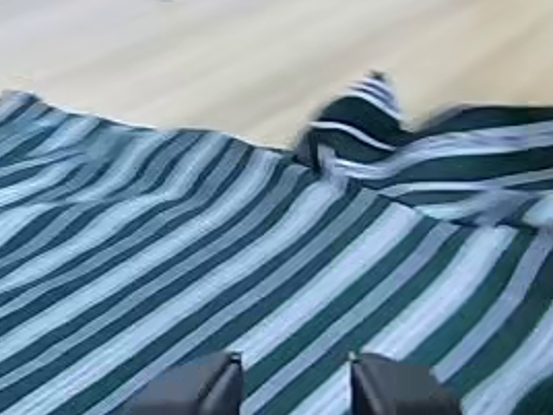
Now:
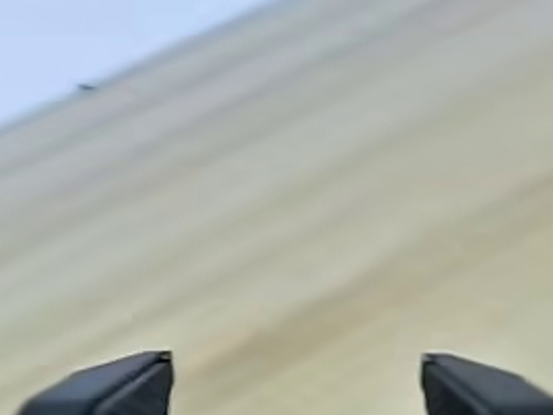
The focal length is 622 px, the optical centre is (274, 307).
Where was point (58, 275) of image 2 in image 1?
out of view
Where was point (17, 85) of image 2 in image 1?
out of view
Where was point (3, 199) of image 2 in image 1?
out of view
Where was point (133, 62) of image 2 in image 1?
out of view
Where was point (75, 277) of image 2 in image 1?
out of view
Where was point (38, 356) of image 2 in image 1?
out of view
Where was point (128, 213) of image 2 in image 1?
out of view
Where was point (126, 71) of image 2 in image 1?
out of view
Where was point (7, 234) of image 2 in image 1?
out of view
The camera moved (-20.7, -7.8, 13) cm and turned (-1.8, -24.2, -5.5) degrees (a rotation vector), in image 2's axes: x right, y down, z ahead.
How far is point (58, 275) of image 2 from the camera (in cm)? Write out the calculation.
Same point in image 1: out of view, so can't triangulate
Depth ≈ 37.7 cm
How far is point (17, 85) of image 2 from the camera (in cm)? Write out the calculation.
Same point in image 1: out of view, so can't triangulate
Depth ≈ 55.8 cm
